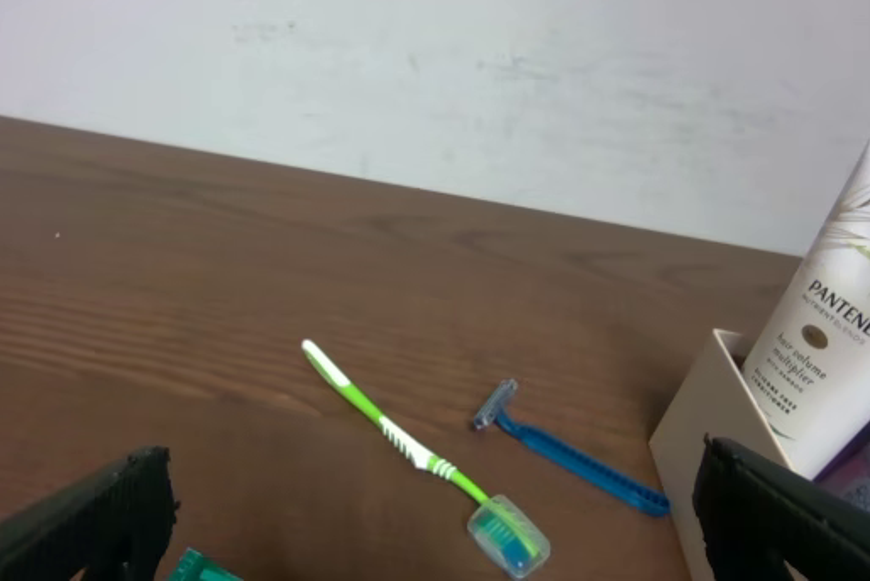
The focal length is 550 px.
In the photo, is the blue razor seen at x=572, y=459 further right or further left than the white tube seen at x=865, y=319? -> left
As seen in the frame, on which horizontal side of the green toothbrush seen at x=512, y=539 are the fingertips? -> left
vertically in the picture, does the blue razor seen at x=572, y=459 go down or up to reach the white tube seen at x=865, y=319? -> up
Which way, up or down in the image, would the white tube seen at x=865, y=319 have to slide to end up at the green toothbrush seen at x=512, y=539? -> down
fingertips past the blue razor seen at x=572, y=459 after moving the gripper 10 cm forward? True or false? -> False
